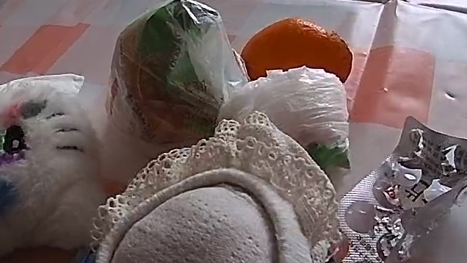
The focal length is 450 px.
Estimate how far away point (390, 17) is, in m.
0.229
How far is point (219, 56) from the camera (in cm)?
16.2
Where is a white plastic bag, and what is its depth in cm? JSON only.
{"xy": [299, 97], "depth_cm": 13.8}
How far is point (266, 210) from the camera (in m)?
0.108
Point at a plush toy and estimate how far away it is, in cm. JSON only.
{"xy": [49, 155], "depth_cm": 16.3}
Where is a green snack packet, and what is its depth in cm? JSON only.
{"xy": [172, 75], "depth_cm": 15.9}
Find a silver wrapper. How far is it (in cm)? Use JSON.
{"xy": [415, 184], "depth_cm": 14.0}
